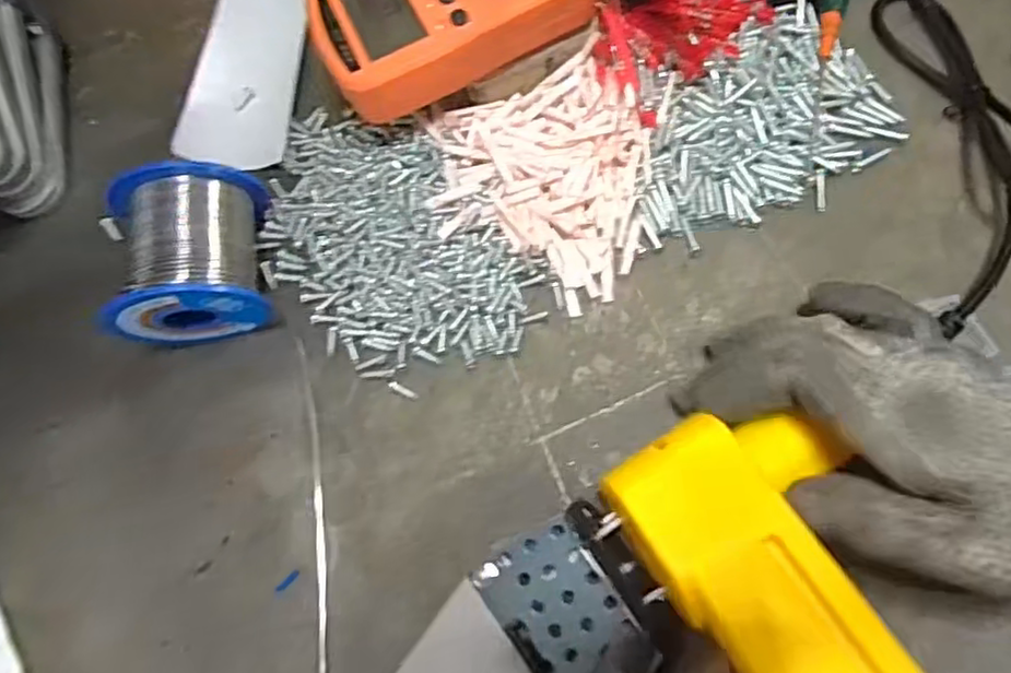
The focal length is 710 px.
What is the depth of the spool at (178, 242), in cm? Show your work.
Endpoints: (181, 160), (181, 346)
Real size ≈ 8.2 cm
Apparent size = 346 - 160 = 186 px
Depth = focal length × real size / apparent size = 710 × 8.2 / 186 = 31.3 cm
